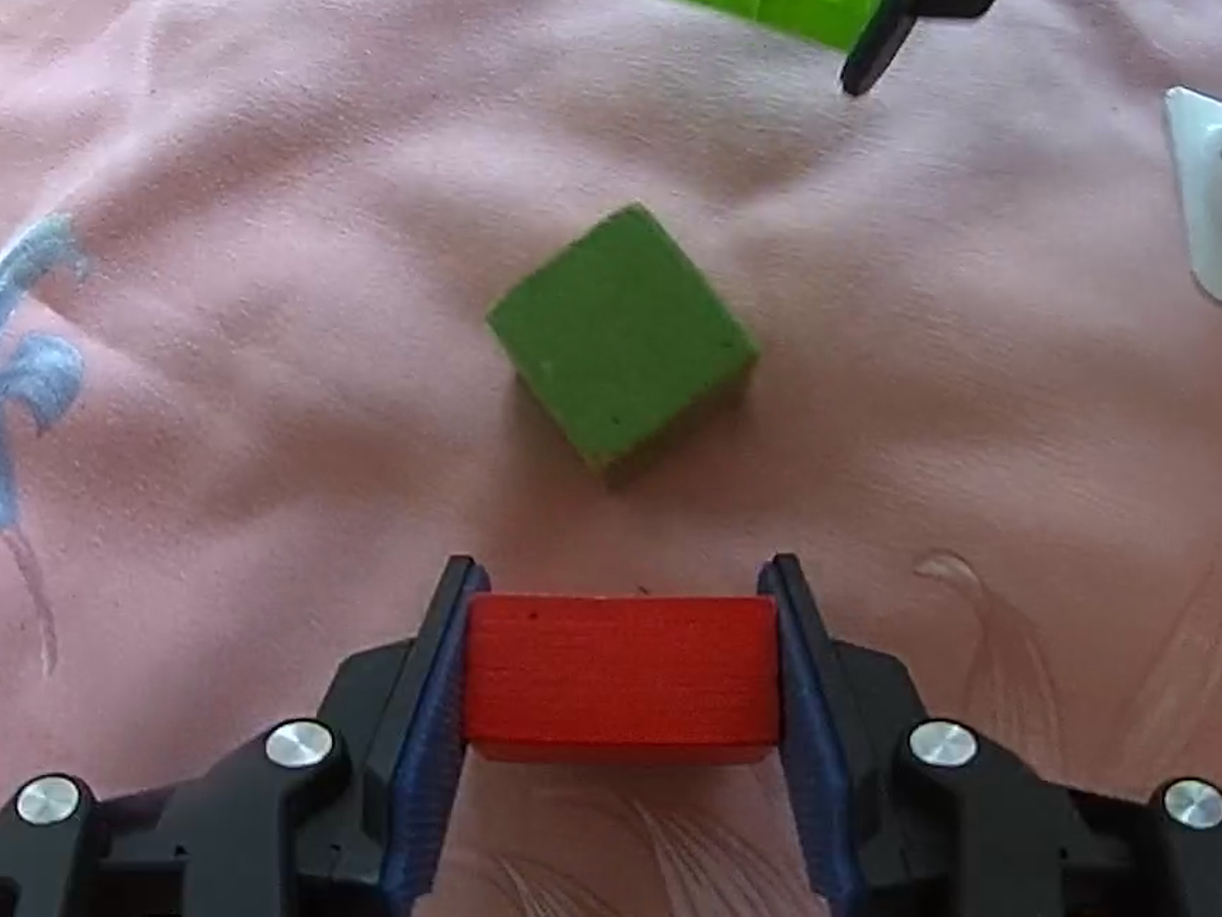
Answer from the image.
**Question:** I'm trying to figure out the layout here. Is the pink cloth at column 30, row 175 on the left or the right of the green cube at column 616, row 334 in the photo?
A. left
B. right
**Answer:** A

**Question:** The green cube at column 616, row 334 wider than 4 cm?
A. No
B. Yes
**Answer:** A

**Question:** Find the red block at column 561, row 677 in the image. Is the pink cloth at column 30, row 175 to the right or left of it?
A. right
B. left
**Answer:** B

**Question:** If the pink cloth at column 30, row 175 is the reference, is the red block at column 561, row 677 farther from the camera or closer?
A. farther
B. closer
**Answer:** B

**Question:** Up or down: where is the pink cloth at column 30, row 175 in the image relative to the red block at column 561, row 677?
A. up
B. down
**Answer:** A

